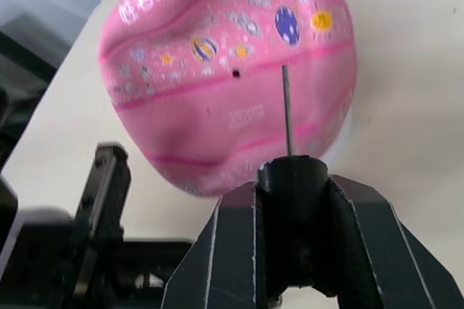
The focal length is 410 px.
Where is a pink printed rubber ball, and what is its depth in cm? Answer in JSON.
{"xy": [232, 54], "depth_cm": 26.0}
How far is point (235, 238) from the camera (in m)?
0.07
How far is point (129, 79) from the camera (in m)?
0.27
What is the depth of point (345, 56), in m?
0.23
